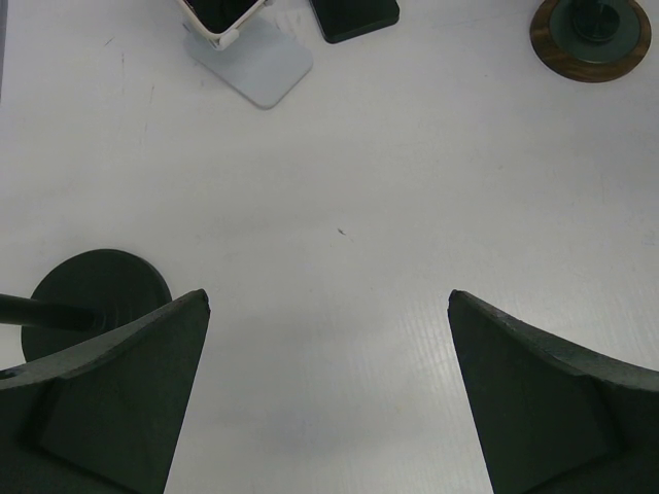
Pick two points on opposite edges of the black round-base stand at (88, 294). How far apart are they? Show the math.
True span ≈ 8.9 cm
Opposite edges: (22, 321), (153, 268)
Span in the image = √((153 - 22)² + (321 - 268)²) = 141 px
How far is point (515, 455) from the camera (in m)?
0.096
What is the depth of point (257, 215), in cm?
32.0
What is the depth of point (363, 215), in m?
0.313
